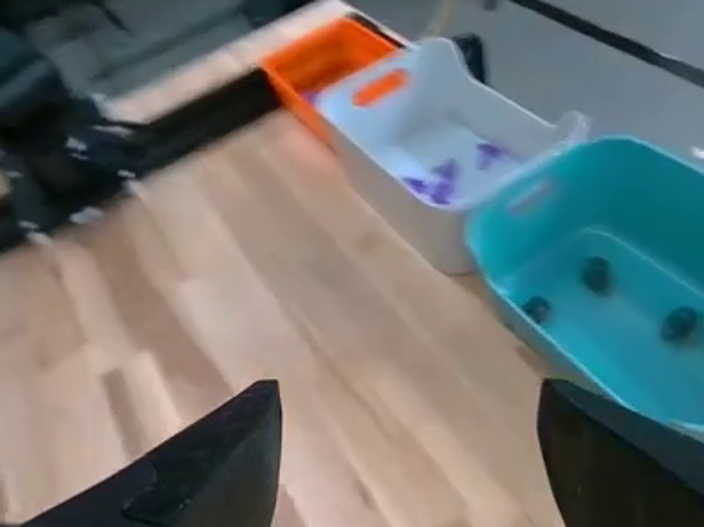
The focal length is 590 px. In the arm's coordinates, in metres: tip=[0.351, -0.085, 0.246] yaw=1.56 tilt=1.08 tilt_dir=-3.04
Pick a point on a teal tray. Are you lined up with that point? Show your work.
Teal tray: at (666, 286)
Going straight down, the gripper lands: below the picture
Gap right in the picture ≈ 0.154 m
Gap up in the picture ≈ 0.217 m
Picture right, in the arm's axes = (cos(yaw), sin(yaw)) = (cos(1.56), sin(1.56)) = (0.011, 1.000)
Picture up, in the arm's axes = (-sin(yaw), cos(yaw)) = (-1.000, 0.011)
Move = gap right × picture right + gap up × picture up = 0.154 × (0.011, 1.000) + 0.217 × (-1.000, 0.011) = (-0.215, 0.156) m
New position = tip + move = (0.351, -0.085) + (-0.215, 0.156) = (0.136, 0.071) m
Length of the move = √((-0.215)² + 0.156²) = 0.266 m
Lined up (within 0.02 m)? 0.266 ≥ 0.02, so no
